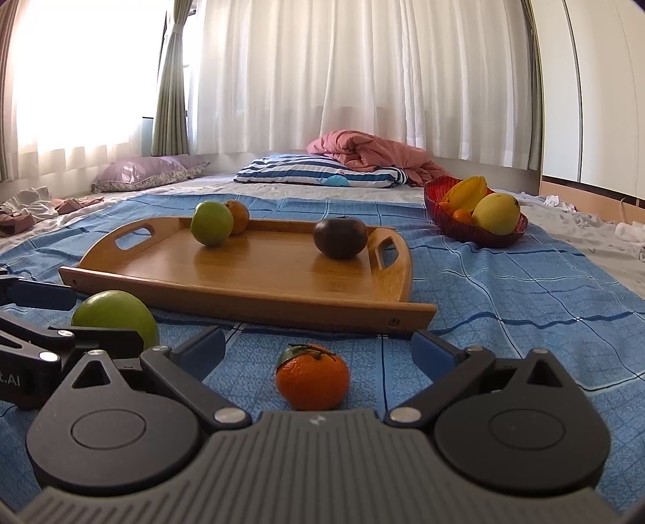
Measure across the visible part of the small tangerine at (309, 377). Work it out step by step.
Actual size ≈ 3.9 cm
Endpoints: (274, 377), (350, 377)
Apparent size = 350 - 274 = 76 px
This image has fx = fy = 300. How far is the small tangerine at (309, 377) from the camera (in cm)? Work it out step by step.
Depth = focal length × actual size / apparent size = 300 × 3.9 / 76 = 15.4 cm
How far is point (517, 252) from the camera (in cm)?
41.6
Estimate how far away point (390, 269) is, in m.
0.288
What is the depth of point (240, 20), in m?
1.459
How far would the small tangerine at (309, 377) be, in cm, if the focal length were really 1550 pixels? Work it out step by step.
Depth = focal length × actual size / apparent size = 1550 × 3.9 / 76 = 79.5 cm
